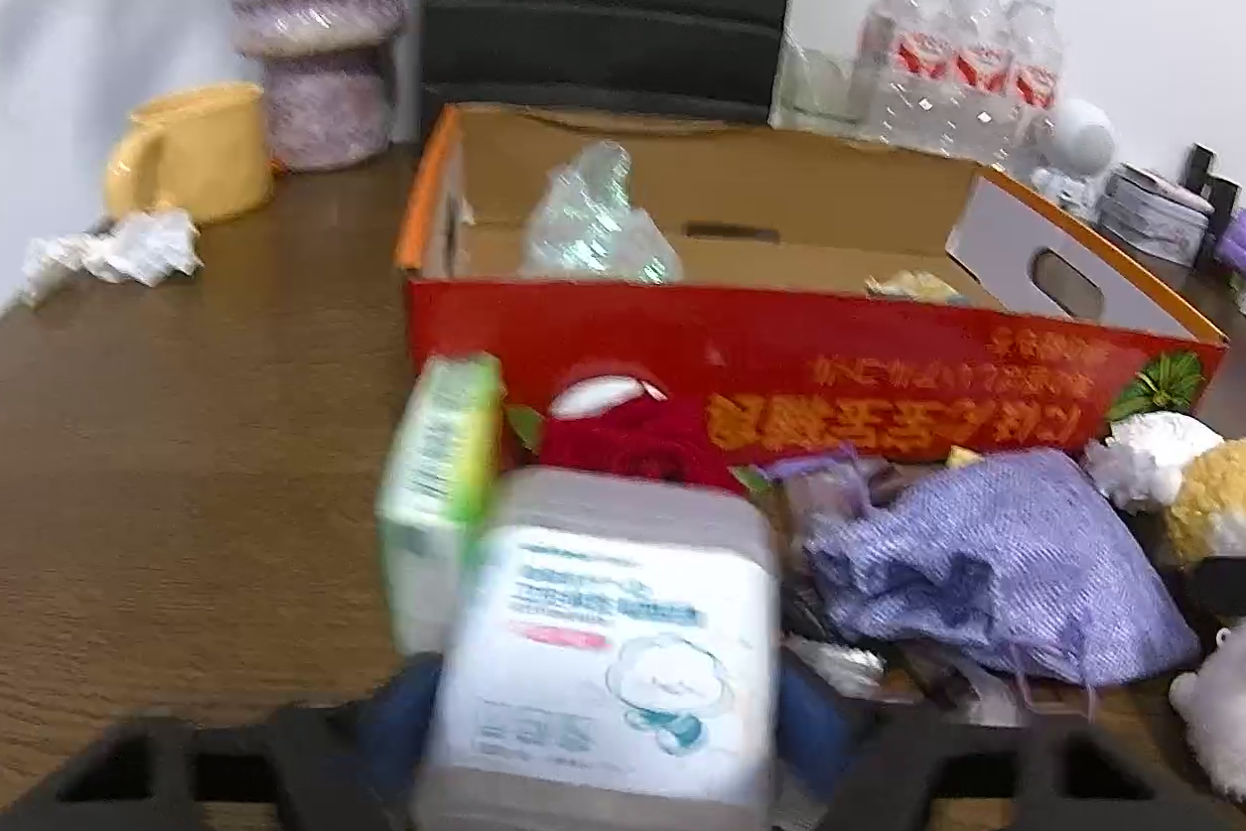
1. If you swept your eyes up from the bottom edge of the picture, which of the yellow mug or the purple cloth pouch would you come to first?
the purple cloth pouch
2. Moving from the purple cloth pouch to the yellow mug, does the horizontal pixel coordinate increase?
no
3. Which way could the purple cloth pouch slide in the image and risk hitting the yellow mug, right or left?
left
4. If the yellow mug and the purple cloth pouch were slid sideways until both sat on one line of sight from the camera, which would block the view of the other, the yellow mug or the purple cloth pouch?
the purple cloth pouch
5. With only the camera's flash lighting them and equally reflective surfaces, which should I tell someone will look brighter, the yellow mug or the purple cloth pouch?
the purple cloth pouch
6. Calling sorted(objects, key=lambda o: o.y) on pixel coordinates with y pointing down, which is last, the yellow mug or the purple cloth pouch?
the purple cloth pouch
